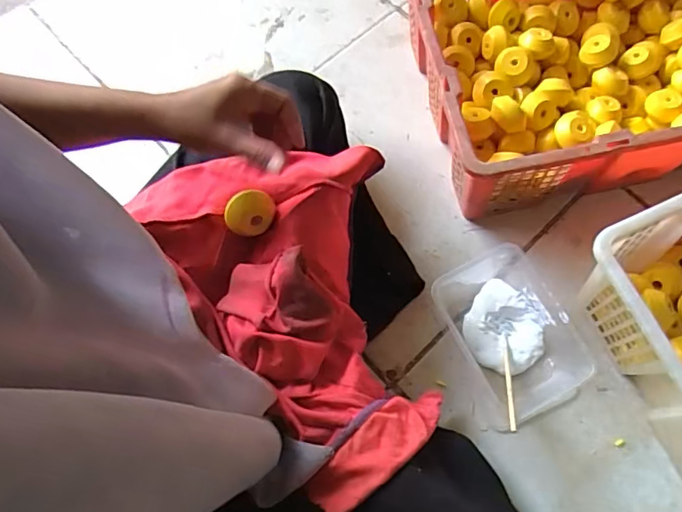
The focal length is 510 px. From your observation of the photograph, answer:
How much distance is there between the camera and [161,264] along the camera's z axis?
39.1 cm

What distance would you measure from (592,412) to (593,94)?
1.331ft

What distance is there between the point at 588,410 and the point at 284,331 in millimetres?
357

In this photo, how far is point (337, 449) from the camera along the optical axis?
0.455 metres

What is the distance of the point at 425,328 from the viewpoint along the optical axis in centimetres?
59.8

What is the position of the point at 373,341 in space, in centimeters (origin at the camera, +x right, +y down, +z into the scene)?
(4.1, 10.2, 60.5)

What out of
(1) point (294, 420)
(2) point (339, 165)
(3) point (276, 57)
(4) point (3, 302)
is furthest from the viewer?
(3) point (276, 57)

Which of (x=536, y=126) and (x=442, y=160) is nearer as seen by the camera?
(x=536, y=126)

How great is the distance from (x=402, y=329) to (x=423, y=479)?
18.9 centimetres

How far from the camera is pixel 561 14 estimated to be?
66.8cm

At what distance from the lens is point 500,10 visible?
0.656 meters

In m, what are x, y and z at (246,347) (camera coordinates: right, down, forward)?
(-0.084, 0.083, 0.478)

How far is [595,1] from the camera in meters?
0.679

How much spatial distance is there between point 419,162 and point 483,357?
0.271 meters

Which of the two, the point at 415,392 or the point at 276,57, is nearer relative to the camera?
the point at 415,392

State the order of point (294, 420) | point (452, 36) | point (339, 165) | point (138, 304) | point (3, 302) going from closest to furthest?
point (3, 302), point (138, 304), point (294, 420), point (339, 165), point (452, 36)

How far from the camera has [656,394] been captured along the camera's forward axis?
53.7cm

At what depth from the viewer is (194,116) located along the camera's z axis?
1.433ft

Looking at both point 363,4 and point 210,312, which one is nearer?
point 210,312

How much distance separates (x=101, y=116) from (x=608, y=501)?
2.030 ft

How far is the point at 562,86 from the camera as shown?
0.602 m

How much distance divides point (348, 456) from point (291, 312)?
13.9 centimetres

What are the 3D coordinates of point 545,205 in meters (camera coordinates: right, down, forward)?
(0.261, -0.065, 0.624)
